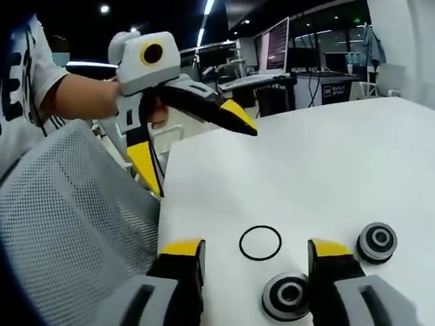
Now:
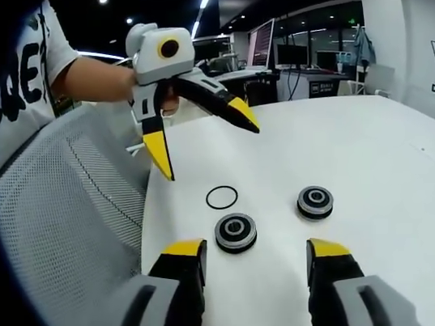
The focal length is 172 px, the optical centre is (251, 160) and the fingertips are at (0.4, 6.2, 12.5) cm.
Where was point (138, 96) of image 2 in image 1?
[123, 107]
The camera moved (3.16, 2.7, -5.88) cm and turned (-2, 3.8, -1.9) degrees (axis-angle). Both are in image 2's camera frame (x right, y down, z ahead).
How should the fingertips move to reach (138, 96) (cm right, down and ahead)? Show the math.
Same point in image 1: (123, 107)
Lens distortion: too large to triangulate
Depth by eye ≈ 15.7 cm
Right of the camera ≈ -13.0 cm
Down from the camera ≈ -7.4 cm
From the fingertips = (right, down, depth) - fingertips = (-13.0, -7.4, 15.7) - (0.4, 6.2, 12.5) = (-13.4, -13.6, 3.2) cm
Would the fingertips close on that exact spot? no
